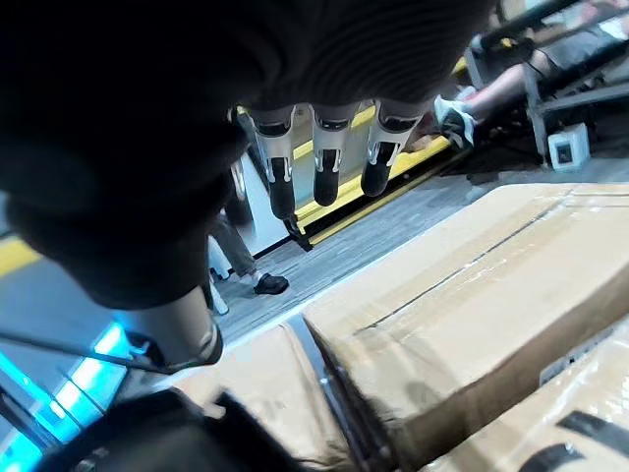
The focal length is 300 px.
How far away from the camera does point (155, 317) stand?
0.112 m

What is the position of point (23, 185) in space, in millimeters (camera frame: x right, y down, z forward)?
(-58, -12, 61)

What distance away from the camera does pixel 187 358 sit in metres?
0.138

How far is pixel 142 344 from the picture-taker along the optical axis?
0.403ft

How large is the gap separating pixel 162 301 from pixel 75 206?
4.3 centimetres

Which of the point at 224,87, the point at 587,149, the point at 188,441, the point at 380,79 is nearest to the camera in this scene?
the point at 224,87

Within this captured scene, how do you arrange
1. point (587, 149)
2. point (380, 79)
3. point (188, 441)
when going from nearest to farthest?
point (380, 79) < point (188, 441) < point (587, 149)

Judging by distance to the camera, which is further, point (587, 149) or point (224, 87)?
point (587, 149)

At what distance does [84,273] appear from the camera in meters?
0.078

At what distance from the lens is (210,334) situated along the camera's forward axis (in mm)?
143

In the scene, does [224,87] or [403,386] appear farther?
[403,386]

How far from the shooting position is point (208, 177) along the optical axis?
0.237ft

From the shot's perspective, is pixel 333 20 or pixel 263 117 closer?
pixel 333 20

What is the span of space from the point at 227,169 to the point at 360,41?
4.7 cm

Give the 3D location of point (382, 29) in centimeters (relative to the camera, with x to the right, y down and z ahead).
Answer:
(1.9, -5.3, 7.4)

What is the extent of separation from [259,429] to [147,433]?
5.7cm

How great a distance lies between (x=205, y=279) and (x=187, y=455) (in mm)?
89

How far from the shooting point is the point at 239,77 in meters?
0.062

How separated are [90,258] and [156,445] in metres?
0.120

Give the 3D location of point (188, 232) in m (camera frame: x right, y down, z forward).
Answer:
(-0.031, -0.003, 0.080)

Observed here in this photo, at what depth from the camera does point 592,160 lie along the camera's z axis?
1.231m

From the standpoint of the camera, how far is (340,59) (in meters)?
0.081

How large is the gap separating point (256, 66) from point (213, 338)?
127 millimetres
